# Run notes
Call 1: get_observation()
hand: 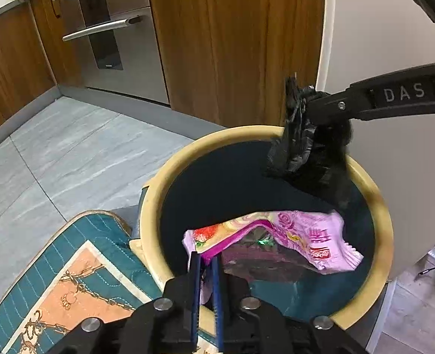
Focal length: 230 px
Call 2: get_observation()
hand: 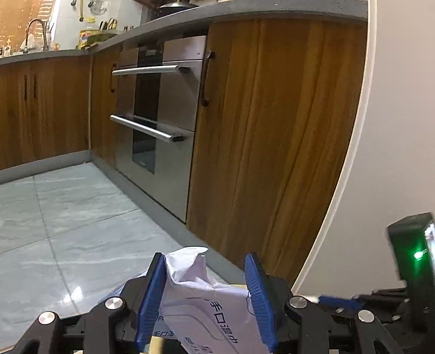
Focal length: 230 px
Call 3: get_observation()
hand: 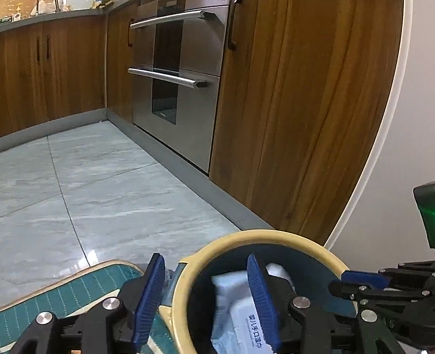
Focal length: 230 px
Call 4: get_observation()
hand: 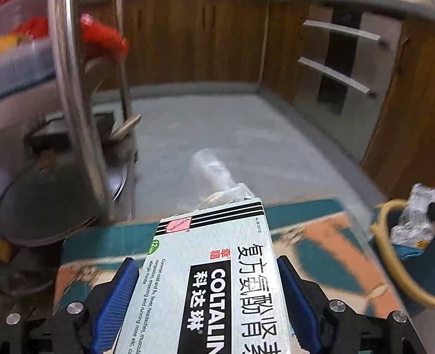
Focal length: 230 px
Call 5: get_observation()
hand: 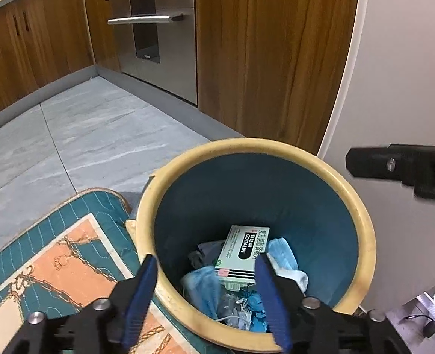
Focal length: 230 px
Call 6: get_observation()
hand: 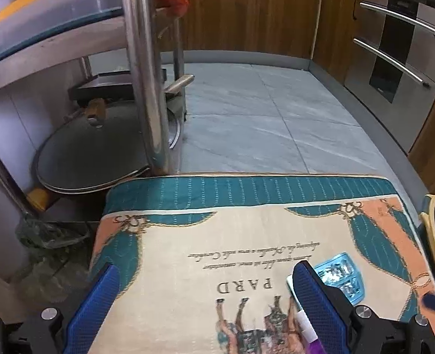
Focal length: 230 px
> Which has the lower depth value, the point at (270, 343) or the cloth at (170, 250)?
point at (270, 343)
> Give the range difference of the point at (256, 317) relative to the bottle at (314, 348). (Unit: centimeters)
4.1
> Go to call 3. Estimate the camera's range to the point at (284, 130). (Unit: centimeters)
49.3
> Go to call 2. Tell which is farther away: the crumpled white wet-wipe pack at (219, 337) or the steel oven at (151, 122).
steel oven
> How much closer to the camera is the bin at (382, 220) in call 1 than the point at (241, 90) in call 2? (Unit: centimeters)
32.2
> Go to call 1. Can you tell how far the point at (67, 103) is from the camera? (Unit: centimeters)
110.5
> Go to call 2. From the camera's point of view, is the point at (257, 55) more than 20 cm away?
yes
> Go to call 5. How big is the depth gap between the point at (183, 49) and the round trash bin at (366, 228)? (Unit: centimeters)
39.5
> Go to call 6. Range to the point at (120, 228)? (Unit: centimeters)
27.8
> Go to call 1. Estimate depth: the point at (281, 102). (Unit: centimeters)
44.8
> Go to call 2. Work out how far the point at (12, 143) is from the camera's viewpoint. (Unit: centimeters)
98.4
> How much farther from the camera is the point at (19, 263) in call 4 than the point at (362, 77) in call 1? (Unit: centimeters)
12.3
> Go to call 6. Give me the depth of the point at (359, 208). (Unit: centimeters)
31.8
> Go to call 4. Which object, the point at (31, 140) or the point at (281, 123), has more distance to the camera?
point at (281, 123)
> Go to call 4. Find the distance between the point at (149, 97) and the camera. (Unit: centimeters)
150.7
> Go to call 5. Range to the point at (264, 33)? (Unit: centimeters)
40.4
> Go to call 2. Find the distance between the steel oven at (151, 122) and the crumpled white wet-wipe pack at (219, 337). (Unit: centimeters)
79.4
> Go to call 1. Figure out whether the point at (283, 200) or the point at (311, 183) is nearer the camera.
point at (311, 183)
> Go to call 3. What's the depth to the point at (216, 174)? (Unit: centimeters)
71.3
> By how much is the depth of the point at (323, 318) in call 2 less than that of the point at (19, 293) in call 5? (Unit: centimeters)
10.4
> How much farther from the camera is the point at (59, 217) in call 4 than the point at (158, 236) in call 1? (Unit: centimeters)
15.0
